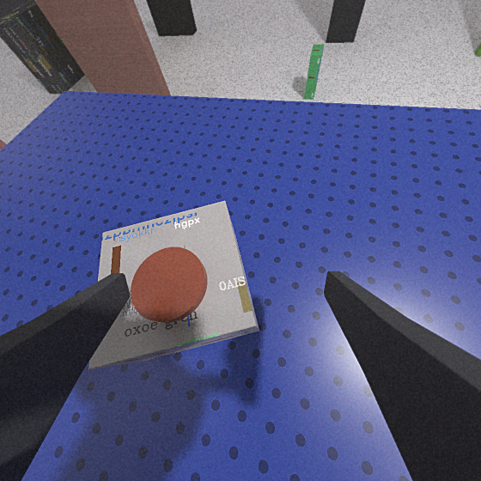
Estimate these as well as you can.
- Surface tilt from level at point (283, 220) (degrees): 0°
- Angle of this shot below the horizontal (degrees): 63°
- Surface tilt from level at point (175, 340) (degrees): 1°
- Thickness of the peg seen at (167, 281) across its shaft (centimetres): 4.8 cm
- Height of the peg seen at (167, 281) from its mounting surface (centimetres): 0.8 cm
